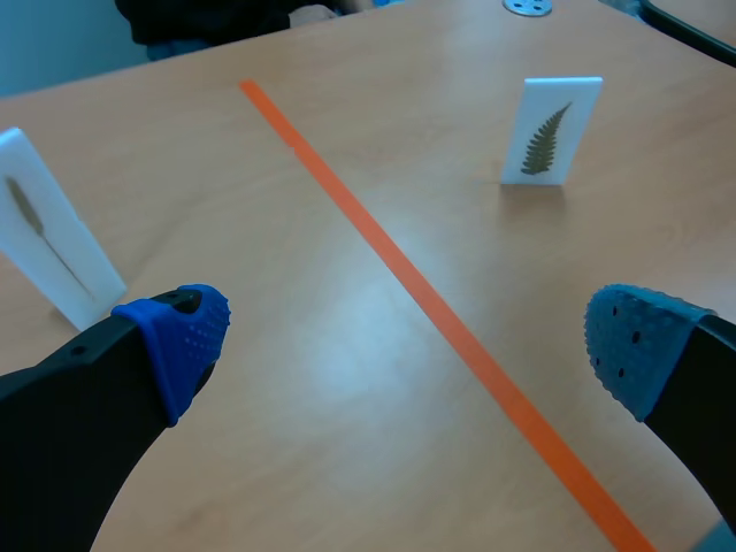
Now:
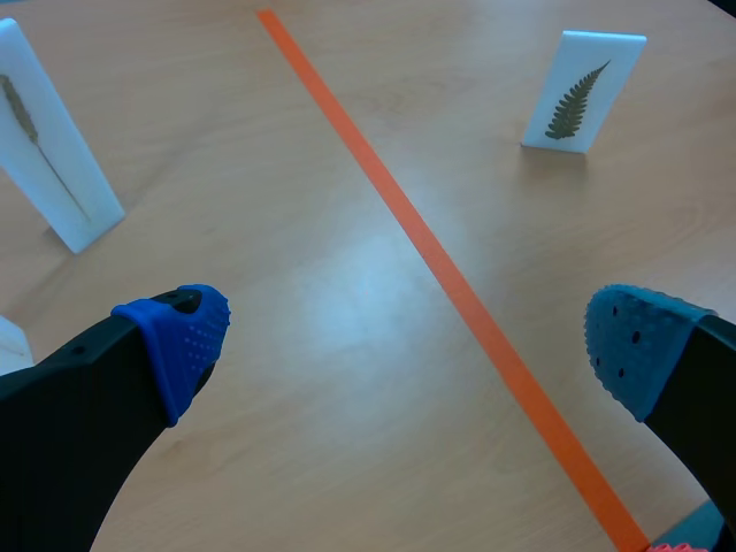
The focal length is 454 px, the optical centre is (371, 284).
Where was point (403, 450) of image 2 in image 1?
[415, 496]
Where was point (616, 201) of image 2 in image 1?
[596, 228]
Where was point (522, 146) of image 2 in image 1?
[501, 185]
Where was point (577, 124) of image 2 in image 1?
[550, 159]
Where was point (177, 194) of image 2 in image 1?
[175, 264]
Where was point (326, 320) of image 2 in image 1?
[328, 373]
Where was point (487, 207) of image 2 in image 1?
[473, 247]
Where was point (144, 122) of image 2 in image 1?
[139, 197]
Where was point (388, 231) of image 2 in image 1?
[380, 280]
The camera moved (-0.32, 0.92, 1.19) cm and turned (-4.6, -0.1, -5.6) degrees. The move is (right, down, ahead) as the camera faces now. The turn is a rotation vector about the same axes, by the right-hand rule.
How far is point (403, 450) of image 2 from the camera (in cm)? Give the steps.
Same point in image 1: (415, 496)
Lens distortion: small
Without the rotation = (415, 496) rotated by (4.6, 0.1, 5.6) degrees = (396, 456)
Shift in x = 396 - 403 = -7 px, too small to triangulate
Depth by eye ≈ 27.4 cm
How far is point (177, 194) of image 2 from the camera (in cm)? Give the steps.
Same point in image 1: (175, 264)
Lens distortion: small
Without the rotation = (175, 264) rotated by (4.6, 0.1, 5.6) degrees = (179, 208)
Shift in y = 208 - 194 = 14 px
Pixels from centre = 208 - 284 = -76 px
Depth = (focal length · move down - pixels from centre · move ahead) / shift = (454 · 0.92 - (-76) · 1.19) / 14 = (417.68 - (-90.44)) / 14 = 508.12 / 14 = 36.3 cm
